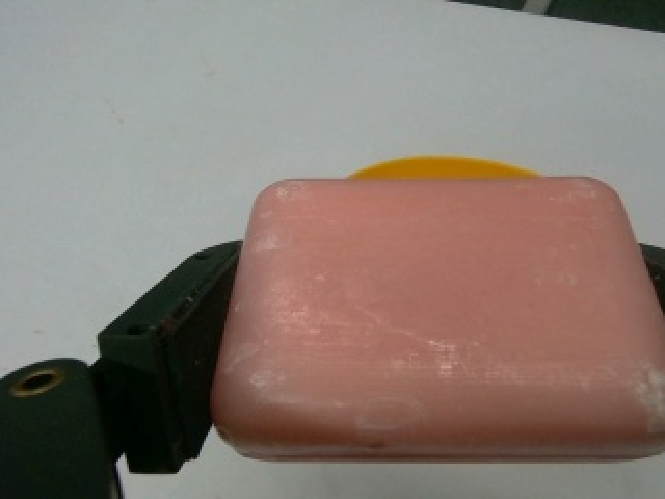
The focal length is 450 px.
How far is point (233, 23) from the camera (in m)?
0.362
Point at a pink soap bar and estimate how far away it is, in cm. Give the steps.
Location: (447, 335)
Edge pixels: (227, 319), (663, 319)
Apparent size = 663 − 227 = 436 px
True size ≈ 7.1 cm
Depth = focal length × true size ÷ apparent size = 450 × 7.1 ÷ 436 = 7.3 cm
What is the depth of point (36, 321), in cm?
24.6
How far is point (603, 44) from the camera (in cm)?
30.6
